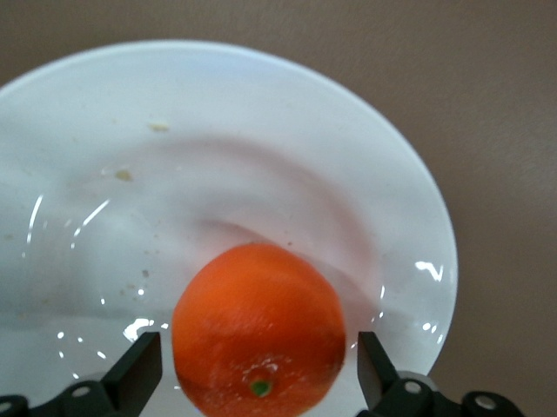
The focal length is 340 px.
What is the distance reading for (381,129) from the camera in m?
0.120

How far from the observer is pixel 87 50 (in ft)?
0.430

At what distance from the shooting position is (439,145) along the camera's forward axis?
0.159 metres

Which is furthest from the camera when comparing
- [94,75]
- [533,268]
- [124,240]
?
[533,268]

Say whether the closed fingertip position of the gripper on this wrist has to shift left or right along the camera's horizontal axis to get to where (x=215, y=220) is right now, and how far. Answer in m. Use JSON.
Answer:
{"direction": "left", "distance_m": 0.021}

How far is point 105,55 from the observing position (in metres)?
0.106

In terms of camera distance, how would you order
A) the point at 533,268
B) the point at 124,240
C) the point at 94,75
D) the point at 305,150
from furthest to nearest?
the point at 533,268, the point at 124,240, the point at 305,150, the point at 94,75

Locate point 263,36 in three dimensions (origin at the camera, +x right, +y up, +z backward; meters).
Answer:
(-0.007, 0.071, -0.135)

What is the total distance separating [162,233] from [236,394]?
0.079m

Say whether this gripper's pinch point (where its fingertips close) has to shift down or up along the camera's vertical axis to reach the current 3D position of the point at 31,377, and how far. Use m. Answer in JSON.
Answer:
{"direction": "down", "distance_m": 0.021}

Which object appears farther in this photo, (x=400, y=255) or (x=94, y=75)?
(x=400, y=255)

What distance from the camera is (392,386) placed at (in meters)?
0.107

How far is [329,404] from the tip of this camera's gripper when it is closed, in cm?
5.8

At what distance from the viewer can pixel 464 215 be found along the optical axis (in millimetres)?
174

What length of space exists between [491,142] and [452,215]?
39mm

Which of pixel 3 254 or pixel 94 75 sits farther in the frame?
pixel 3 254

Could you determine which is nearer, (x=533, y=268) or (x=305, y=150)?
(x=305, y=150)

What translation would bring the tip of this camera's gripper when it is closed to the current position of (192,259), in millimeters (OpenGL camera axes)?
(-34, 39, -3)

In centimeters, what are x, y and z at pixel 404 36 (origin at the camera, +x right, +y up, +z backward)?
(5.1, 7.3, -14.0)

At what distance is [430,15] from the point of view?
137 mm

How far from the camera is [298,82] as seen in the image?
0.377ft

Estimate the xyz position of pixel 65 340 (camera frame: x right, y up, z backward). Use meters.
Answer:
(-0.112, -0.066, -0.173)

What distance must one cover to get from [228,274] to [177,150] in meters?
0.055

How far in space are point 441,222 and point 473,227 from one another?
5.7 cm

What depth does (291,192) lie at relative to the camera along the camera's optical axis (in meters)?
0.153

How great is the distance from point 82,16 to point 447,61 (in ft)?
0.489

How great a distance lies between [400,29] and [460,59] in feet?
0.101
